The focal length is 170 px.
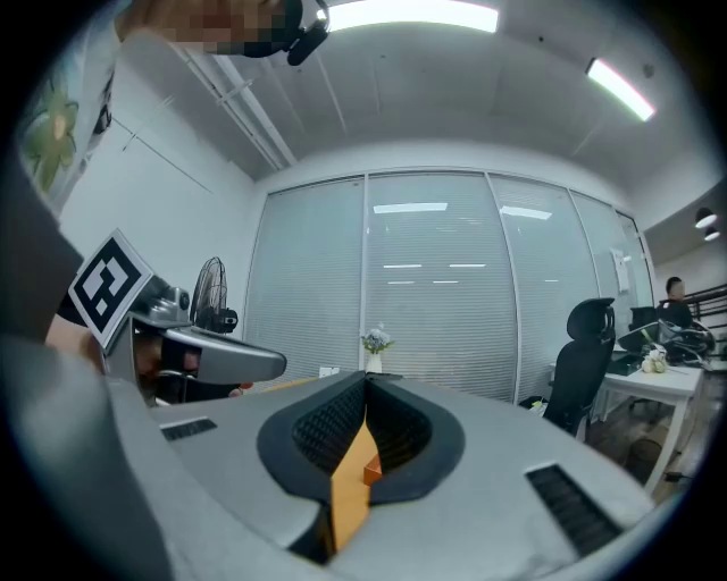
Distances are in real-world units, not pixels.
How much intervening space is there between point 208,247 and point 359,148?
1.824 m

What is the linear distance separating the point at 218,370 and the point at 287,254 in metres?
1.511

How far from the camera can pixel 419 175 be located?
1376 mm

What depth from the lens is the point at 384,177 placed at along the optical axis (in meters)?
1.429

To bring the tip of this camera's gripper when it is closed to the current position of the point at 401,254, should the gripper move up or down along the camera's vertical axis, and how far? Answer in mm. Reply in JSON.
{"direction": "up", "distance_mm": 302}

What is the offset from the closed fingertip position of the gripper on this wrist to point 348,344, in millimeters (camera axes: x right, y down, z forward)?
(-108, 351, 1084)

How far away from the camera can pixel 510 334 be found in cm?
99.1

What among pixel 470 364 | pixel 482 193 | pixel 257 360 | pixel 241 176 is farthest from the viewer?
pixel 241 176

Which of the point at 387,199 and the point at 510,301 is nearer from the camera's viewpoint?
the point at 510,301

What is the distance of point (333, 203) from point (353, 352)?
1282mm

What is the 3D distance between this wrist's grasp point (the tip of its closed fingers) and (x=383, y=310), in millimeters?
1100

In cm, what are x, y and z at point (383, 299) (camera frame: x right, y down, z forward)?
(13.6, 7.8, 120.7)

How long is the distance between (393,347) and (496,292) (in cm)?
85.6

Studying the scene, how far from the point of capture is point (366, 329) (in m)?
1.187

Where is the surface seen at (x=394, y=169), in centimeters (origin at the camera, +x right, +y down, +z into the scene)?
(28.6, -111.2, 140.8)

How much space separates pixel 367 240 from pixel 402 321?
2.225 ft

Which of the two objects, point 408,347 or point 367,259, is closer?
point 408,347

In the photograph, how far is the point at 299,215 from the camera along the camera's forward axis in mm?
1513

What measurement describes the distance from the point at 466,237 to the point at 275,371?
4.725 feet

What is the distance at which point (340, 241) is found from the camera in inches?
53.72

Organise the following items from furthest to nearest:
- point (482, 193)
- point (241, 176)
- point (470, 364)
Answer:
1. point (241, 176)
2. point (482, 193)
3. point (470, 364)

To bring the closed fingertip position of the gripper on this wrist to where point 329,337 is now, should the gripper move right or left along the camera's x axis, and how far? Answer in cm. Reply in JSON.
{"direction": "left", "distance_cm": 24.6}

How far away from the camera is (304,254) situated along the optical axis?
4.616 feet

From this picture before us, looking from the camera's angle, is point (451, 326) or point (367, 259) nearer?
point (451, 326)

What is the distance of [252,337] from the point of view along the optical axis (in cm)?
136.2

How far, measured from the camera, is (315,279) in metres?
1.339

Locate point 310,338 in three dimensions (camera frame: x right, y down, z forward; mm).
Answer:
(-410, 389, 1254)
